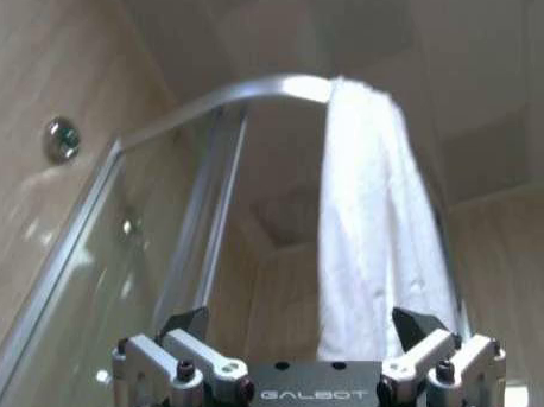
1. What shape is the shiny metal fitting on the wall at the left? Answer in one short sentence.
The shiny metal fitting is round.
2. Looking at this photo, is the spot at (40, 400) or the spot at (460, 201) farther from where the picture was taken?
spot at (460, 201)
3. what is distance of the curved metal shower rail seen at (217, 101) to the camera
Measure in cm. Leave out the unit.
100.9
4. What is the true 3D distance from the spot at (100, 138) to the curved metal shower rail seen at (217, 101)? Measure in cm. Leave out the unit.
38.9
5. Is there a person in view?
No, nobody is visible.
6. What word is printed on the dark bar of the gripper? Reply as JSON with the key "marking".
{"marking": "GALBOT"}
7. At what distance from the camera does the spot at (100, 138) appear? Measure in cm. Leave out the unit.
113.8
